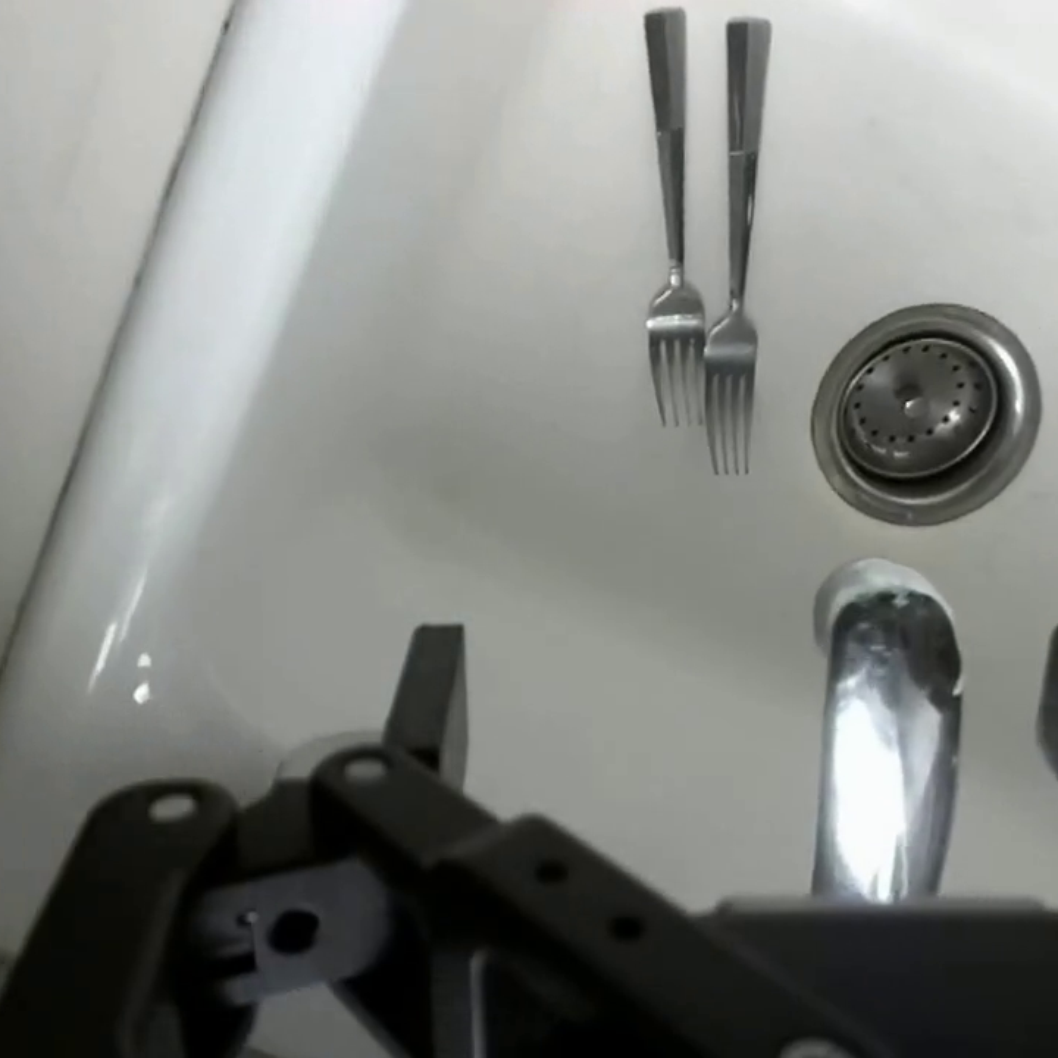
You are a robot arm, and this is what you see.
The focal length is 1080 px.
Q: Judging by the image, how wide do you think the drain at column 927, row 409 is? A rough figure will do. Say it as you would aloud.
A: Eleven centimetres
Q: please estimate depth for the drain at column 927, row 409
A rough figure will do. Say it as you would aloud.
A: Fifty-five centimetres
